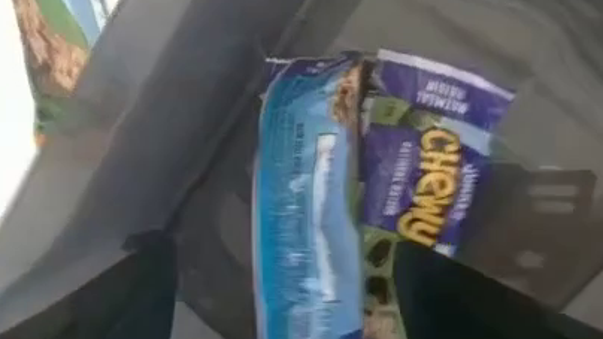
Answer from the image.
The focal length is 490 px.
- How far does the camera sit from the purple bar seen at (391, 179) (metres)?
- It's about 0.136 m away.
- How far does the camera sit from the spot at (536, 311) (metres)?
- It's about 0.073 m away.
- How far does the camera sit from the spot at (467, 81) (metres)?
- It's about 0.147 m away.
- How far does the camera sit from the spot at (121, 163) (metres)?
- It's about 0.128 m away.
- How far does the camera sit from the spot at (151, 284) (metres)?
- It's about 0.079 m away.
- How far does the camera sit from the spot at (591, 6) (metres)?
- It's about 0.148 m away.
